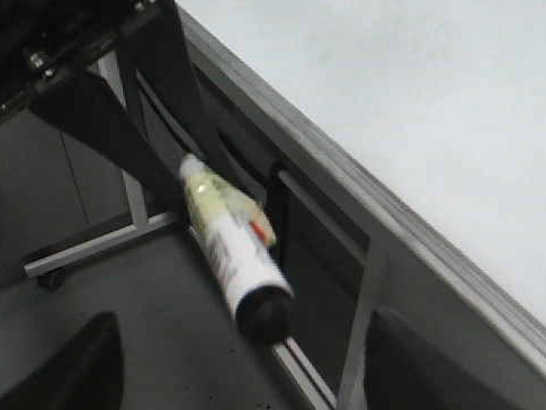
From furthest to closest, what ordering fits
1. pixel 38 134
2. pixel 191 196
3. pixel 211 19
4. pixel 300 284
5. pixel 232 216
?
pixel 38 134 > pixel 300 284 > pixel 211 19 > pixel 191 196 > pixel 232 216

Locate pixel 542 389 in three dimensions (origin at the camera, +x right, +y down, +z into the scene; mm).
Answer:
(134, 92, 285)

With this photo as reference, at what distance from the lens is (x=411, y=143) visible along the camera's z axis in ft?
1.169

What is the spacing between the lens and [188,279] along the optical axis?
54.99 inches

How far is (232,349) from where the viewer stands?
4.127 feet

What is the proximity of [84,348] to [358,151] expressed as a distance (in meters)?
0.305

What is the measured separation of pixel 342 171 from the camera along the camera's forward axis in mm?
374

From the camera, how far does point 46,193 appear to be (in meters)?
1.193

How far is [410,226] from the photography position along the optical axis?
33.5cm

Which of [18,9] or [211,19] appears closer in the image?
[18,9]

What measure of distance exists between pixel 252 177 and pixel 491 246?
33.4 cm

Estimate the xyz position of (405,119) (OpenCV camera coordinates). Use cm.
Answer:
(8.6, -5.5, 36.3)

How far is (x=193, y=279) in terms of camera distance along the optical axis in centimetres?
139.6

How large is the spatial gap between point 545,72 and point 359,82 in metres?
0.118

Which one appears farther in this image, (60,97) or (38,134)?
(38,134)

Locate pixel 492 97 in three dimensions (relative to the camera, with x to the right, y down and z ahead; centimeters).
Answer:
(12.9, -6.4, 33.3)

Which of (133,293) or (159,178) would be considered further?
(133,293)

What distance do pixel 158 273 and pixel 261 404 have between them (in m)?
0.441

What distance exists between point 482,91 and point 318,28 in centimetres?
14.6

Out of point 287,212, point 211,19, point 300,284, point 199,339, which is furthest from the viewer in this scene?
point 199,339

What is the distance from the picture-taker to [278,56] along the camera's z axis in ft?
1.462

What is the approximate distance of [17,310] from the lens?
1330 mm

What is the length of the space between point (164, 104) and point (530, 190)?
20.8 cm
